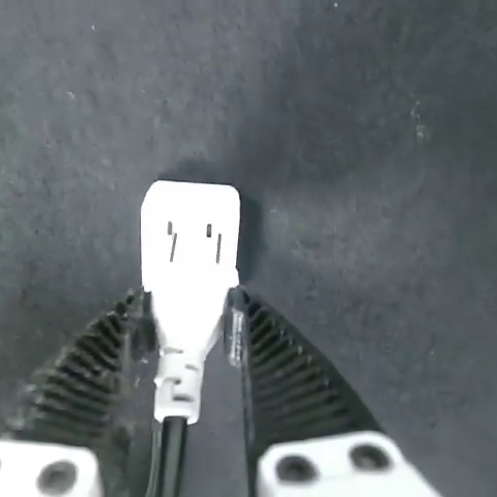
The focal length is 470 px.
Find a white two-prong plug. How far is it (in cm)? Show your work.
Location: (192, 220)
Edges: (190, 183), (190, 422)
Apparent size = 422 - 183 = 239 px
True size ≈ 6.8 cm
Depth = focal length × true size / apparent size = 470 × 6.8 / 239 = 13.4 cm
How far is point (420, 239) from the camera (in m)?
0.161
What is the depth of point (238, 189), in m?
0.155
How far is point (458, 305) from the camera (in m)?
0.174
